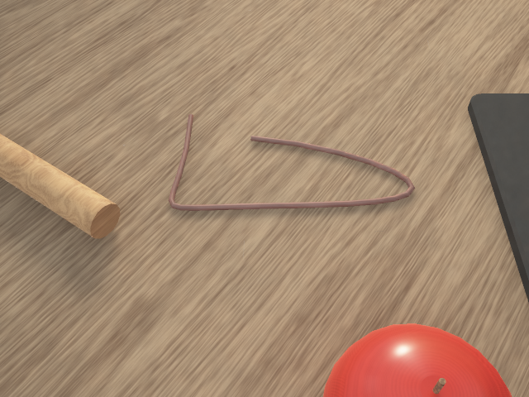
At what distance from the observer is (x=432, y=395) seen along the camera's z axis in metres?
0.206

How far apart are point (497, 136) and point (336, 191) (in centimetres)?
12.3

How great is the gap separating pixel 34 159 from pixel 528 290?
31.9cm

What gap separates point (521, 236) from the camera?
32.7 cm

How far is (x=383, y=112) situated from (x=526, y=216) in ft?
0.433

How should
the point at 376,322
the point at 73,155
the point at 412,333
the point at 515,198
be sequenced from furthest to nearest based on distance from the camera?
1. the point at 73,155
2. the point at 515,198
3. the point at 376,322
4. the point at 412,333

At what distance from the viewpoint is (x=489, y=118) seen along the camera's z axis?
1.287 feet

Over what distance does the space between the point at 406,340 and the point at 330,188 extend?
0.159 m

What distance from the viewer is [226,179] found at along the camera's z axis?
375 mm

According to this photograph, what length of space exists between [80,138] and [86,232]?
96 mm

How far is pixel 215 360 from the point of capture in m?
0.294

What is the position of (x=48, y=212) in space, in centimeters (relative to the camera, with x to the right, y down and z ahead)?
(-14.4, 1.0, 35.9)

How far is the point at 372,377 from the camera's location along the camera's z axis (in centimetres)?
21.6

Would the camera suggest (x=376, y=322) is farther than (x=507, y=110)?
No

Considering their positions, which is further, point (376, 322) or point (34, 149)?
point (34, 149)

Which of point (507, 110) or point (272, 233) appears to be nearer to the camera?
point (272, 233)

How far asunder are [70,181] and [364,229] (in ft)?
0.627

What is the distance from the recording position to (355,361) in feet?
0.748

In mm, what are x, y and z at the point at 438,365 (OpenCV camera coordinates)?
(69, 66, 214)

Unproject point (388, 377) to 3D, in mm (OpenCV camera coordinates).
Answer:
(49, 71, 213)

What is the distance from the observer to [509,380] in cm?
28.5

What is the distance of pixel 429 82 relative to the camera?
43.7cm

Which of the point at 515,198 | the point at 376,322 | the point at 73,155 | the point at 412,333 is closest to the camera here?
the point at 412,333
